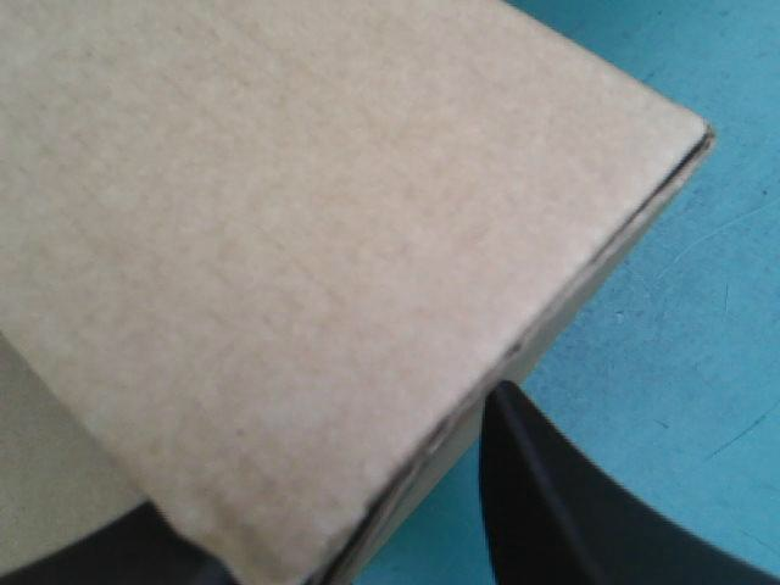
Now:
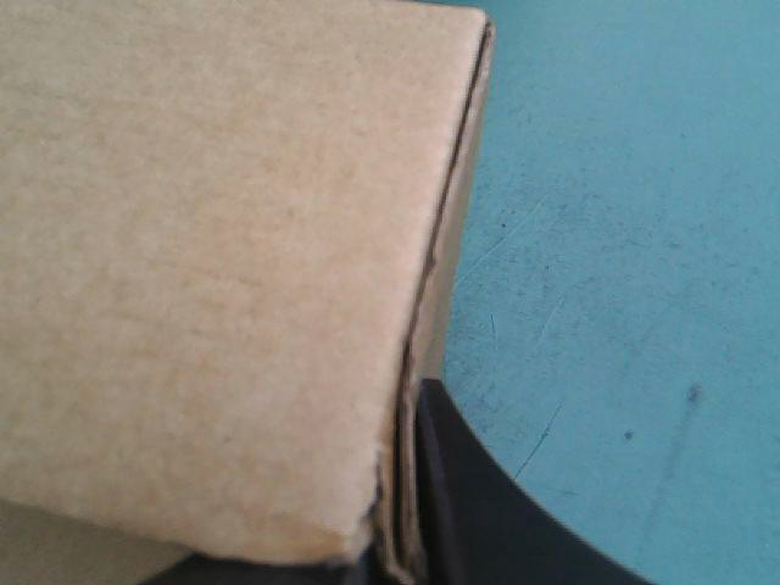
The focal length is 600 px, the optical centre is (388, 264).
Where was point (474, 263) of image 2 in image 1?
[720, 226]
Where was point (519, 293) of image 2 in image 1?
[765, 269]
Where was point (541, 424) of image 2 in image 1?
[756, 411]
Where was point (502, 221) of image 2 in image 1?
[764, 187]
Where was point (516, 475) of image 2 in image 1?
[712, 454]
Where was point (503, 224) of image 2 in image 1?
[765, 191]
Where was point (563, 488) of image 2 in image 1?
[764, 480]
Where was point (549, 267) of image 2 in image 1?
out of view
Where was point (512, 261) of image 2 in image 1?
[765, 233]
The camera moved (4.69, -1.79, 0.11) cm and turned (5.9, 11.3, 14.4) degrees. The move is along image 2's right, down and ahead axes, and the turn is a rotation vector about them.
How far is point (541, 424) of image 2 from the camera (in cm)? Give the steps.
In image 1: (756, 411)
Lens distortion: small
Corrected for the turn = (756, 411) rotated by (-5.9, -11.3, -14.4) degrees = (645, 384)
Shift in x = 645 − 541 = 104 px
Pixels from centre = 645 − 388 = 257 px
Depth = (focal length × move right − pixels from centre × move ahead) / shift = (600 × 4.69 − 257 × 0.11) / 104 = (2814 − 28.27) / 104 = 2785.73 / 104 = 26.8 cm
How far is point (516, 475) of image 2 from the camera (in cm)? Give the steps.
In image 1: (712, 454)
Lens distortion: small
Corrected for the turn = (712, 454) rotated by (-5.9, -11.3, -14.4) degrees = (621, 435)
Shift in x = 621 − 516 = 105 px
Pixels from centre = 621 − 388 = 233 px
Depth = (focal length × move right − pixels from centre × move ahead) / shift = (600 × 4.69 − 233 × 0.11) / 105 = (2814 − 25.63) / 105 = 2788.37 / 105 = 26.6 cm
